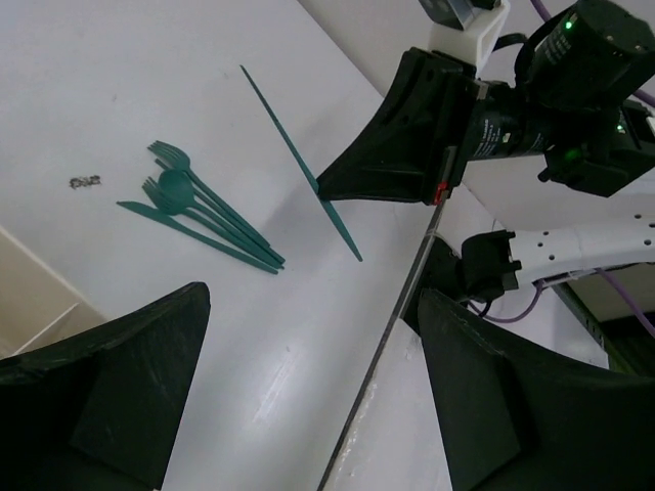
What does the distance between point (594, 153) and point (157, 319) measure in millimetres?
345

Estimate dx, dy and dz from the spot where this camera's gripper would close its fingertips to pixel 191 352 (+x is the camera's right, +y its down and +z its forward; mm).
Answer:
(-39, 18, -17)

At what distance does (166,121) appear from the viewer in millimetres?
478

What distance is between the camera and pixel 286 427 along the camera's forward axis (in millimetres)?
426

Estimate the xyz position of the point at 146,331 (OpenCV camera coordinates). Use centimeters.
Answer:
(-4.5, 2.1, 10.0)

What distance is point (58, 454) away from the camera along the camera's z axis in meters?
0.069

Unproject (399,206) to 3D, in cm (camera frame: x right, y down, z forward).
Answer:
(12.4, -7.4, 69.1)

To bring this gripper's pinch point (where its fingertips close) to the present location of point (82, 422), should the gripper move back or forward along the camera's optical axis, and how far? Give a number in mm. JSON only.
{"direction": "back", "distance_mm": 75}

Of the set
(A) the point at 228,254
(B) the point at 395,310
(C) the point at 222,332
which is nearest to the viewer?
(C) the point at 222,332

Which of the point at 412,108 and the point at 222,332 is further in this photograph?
the point at 222,332

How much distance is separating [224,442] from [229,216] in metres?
0.245

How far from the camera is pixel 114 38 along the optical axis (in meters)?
0.477

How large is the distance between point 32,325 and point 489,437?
25.2 centimetres

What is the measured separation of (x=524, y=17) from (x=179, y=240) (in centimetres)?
61.6

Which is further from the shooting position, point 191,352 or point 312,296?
point 312,296

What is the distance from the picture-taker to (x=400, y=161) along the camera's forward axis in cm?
30.1

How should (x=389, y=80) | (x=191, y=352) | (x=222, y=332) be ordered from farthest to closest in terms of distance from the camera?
(x=389, y=80), (x=222, y=332), (x=191, y=352)

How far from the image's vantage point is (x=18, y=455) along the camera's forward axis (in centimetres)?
6.3

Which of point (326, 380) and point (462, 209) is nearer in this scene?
point (326, 380)

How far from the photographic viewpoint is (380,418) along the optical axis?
49.5cm

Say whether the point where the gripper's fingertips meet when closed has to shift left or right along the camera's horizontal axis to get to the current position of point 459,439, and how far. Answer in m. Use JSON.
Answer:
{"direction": "right", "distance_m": 0.040}

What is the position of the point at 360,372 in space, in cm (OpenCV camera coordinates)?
(4.2, 15.8, 51.2)

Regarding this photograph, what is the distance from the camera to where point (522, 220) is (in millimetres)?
840

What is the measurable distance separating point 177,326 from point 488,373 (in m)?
0.087

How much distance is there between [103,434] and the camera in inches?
3.22

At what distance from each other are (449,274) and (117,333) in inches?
22.32

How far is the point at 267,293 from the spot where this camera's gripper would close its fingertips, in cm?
33.2
